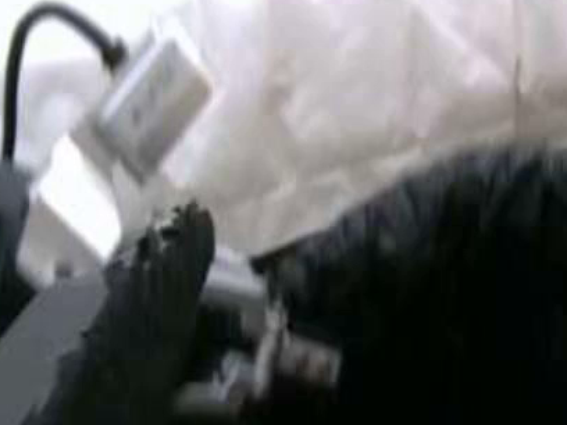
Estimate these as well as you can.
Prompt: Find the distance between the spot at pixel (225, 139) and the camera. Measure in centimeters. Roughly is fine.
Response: ~62 cm

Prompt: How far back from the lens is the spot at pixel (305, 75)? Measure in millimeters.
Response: ~615 mm

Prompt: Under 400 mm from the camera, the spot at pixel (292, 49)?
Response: no

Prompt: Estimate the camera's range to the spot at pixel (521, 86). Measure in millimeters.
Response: ~648 mm

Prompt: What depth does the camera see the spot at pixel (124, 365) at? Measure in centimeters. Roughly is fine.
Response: ~10 cm

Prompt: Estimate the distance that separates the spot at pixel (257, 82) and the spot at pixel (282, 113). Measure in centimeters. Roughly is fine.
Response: ~3 cm

